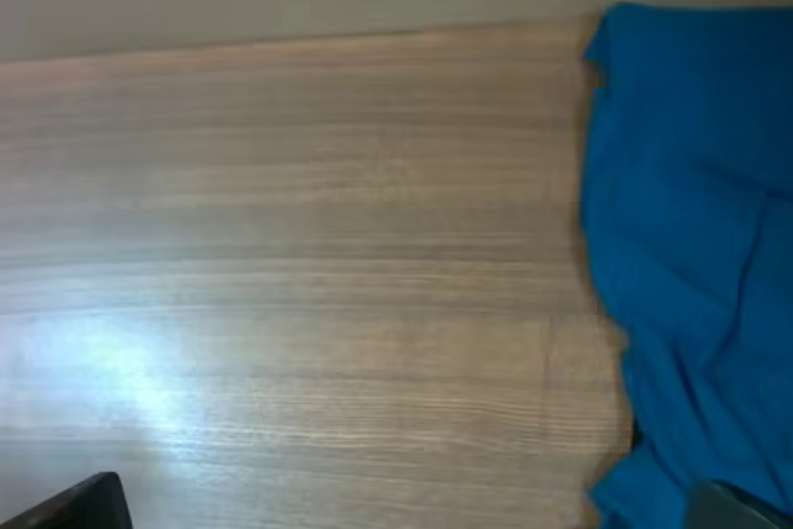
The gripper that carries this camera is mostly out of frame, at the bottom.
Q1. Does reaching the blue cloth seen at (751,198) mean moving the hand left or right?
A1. right

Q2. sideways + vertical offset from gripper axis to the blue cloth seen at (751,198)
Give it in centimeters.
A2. right: 25.0 and down: 4.5

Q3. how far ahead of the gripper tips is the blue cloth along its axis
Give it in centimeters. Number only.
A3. 35.7

